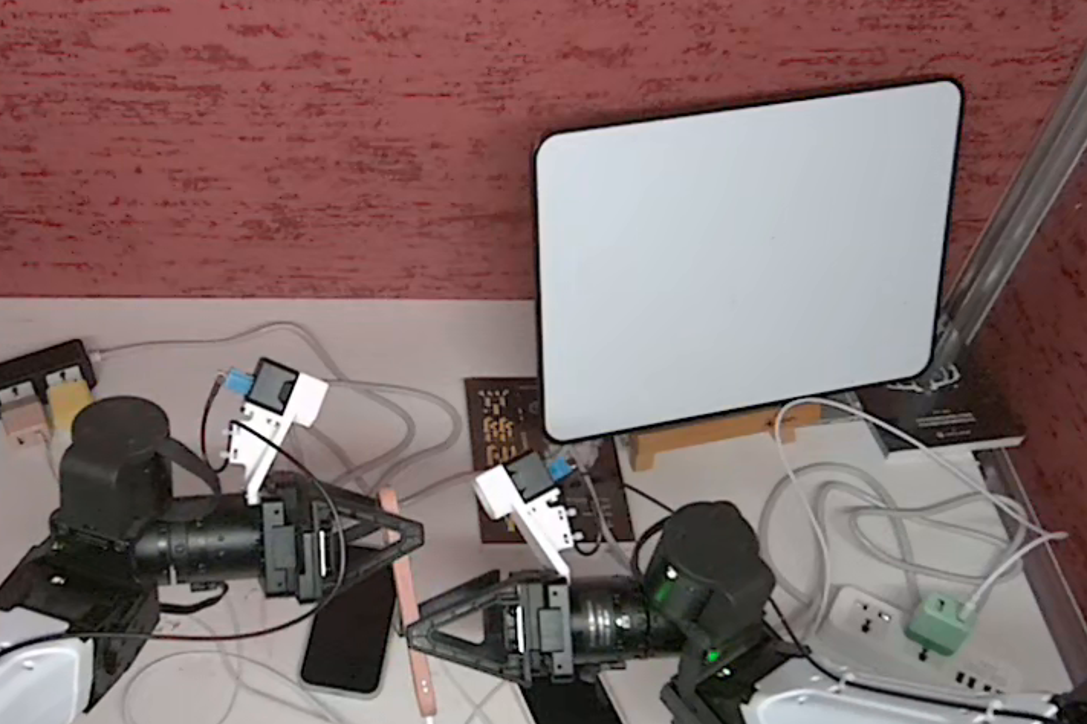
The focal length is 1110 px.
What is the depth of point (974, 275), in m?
1.200
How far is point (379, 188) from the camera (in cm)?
113.6
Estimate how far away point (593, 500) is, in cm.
105.1
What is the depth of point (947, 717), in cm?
54.5
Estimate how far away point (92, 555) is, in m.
0.659
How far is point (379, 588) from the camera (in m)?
1.012
